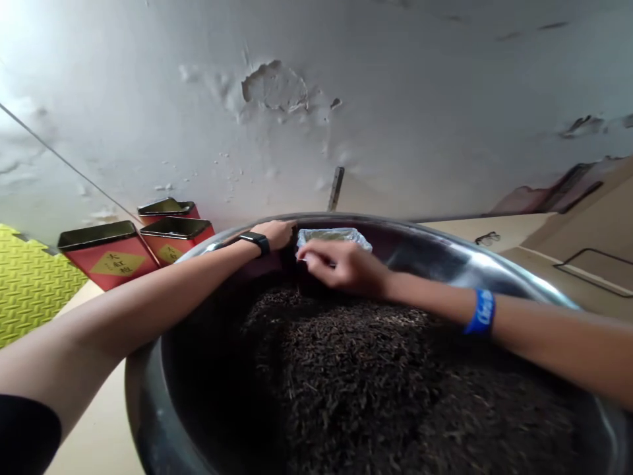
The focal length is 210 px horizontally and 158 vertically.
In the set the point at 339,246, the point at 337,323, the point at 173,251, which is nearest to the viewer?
the point at 339,246

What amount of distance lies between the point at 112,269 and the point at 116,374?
37.7 centimetres

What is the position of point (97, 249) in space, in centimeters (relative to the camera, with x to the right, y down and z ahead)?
(-45.2, 3.4, 37.9)

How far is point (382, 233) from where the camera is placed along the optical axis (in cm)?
54.8

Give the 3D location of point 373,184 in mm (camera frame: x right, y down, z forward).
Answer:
(202, -255, 775)

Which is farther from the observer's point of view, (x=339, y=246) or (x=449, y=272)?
(x=449, y=272)

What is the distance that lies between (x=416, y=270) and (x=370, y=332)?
0.922ft

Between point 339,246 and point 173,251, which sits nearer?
point 339,246

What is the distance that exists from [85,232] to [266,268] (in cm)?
44.4

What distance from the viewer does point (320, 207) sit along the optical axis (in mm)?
754

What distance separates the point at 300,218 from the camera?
0.532m

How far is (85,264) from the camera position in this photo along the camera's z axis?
38.2cm

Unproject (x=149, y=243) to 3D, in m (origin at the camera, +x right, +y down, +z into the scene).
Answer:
(-0.389, 0.019, 0.440)

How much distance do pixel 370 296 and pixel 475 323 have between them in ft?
0.315

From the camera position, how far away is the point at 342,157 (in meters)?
0.655

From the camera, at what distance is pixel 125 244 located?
40.4 cm

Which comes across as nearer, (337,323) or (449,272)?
(337,323)

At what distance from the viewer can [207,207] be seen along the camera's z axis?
2.125 feet

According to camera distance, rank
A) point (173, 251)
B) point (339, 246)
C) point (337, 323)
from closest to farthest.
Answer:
point (339, 246), point (337, 323), point (173, 251)

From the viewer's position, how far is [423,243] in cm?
48.6

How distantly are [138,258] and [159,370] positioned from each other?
378mm

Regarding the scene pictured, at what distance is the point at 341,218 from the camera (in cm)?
53.8

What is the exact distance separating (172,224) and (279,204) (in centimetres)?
33.6
